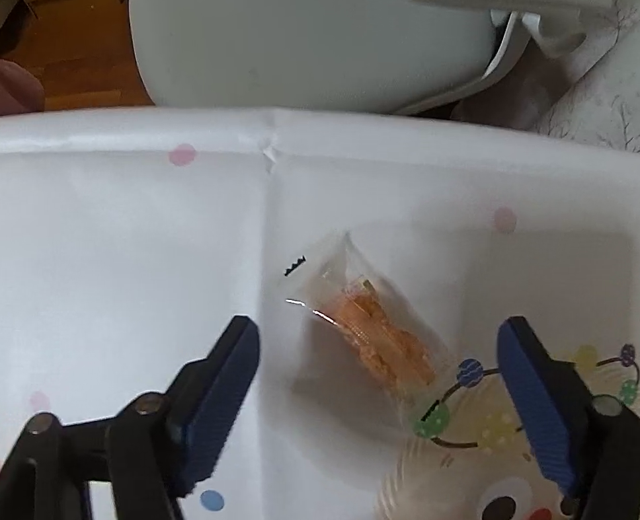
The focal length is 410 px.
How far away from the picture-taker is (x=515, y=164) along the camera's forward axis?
179 mm

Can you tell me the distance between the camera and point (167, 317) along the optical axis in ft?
0.526

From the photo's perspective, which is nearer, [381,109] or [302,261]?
[302,261]

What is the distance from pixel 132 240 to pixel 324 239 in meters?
0.084

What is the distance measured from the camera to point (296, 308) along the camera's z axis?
0.164 m

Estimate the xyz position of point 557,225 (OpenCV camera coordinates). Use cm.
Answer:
(11.6, -1.5, 17.5)

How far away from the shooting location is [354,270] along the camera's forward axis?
167 mm

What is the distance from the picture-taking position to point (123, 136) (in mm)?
171

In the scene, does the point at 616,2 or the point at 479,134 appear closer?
the point at 479,134

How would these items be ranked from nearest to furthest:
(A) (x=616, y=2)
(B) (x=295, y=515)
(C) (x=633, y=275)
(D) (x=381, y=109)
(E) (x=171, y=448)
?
1. (E) (x=171, y=448)
2. (B) (x=295, y=515)
3. (C) (x=633, y=275)
4. (A) (x=616, y=2)
5. (D) (x=381, y=109)

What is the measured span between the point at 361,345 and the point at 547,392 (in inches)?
3.38

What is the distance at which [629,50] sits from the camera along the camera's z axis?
0.846ft

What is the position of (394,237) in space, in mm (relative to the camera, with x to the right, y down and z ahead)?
(31, -9, 170)

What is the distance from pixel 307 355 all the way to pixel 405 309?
44 millimetres

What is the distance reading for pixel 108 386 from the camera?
0.154m

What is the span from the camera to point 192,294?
0.532ft

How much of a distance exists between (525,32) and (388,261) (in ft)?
1.284

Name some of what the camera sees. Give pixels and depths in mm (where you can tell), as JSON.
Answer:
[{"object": "grey office chair", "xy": [311, 3], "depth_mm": 414}, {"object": "clear wrapper", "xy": [369, 333]}, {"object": "cartoon-print table cover", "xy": [79, 267], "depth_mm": 161}]
